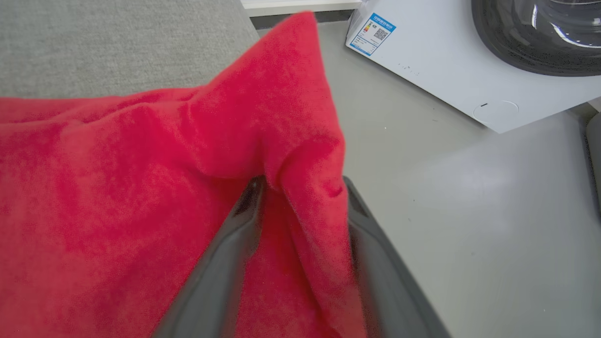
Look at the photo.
Query: How far does the spot at [167, 30] lie from the point of view of this shot, in centimeters?
Result: Roughly 14.2cm from the viewpoint.
Query: How far does the spot at [108, 91] lie from the point of view of this shot, in centimeters?
Result: Roughly 11.6cm from the viewpoint.
Query: How far does the spot at [109, 24] lie from the point of view of this shot, in centimeters?
Result: Roughly 12.7cm from the viewpoint.
